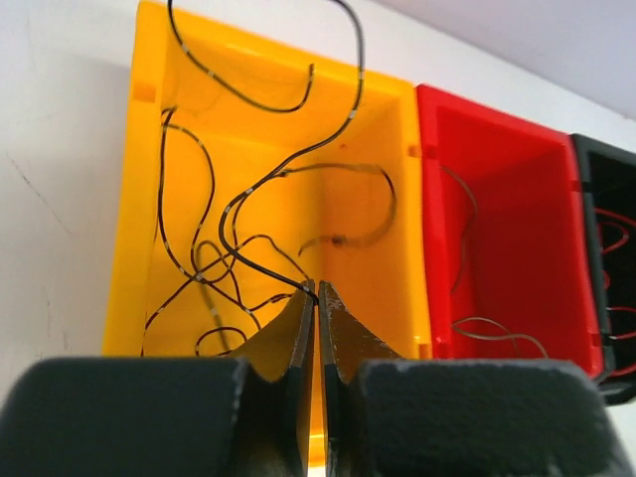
What's the distance to the point at (x=339, y=444) from the camera position in centimetres?
=> 5.7 centimeters
Depth estimate for the point at (x=422, y=227), please. (in centimetres)
=> 17.4 centimeters
does the point at (x=568, y=173) sit closer to the lens than the point at (x=397, y=285) does
=> no
What's the camera depth reading for the point at (x=518, y=310) in centimetres?
=> 24.6 centimeters
Length of the straight line joining the point at (x=422, y=227) and the point at (x=187, y=59) in centimetres?
=> 11.7 centimeters
How far is the point at (x=568, y=173) from the point at (x=518, y=310) in centimetres?
=> 8.8 centimeters
